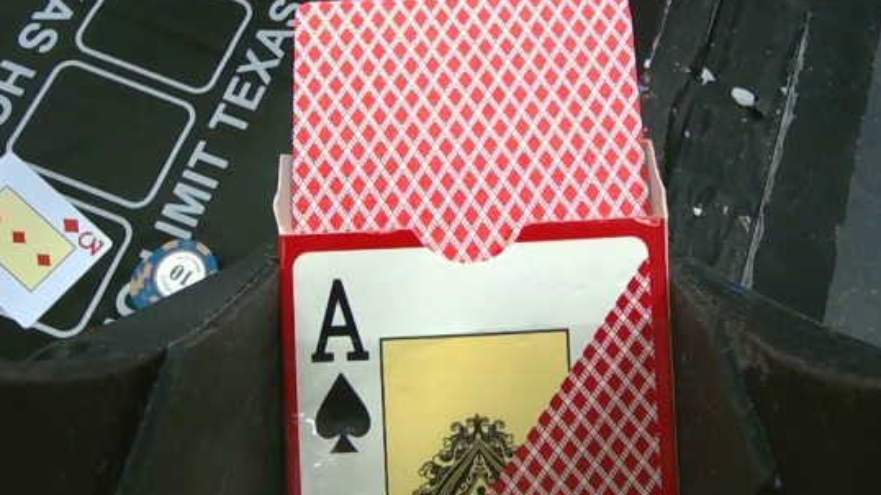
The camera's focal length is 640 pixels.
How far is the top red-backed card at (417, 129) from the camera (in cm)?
11.4
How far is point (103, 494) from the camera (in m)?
0.063
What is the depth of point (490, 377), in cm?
10.3
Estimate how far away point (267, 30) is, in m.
0.419
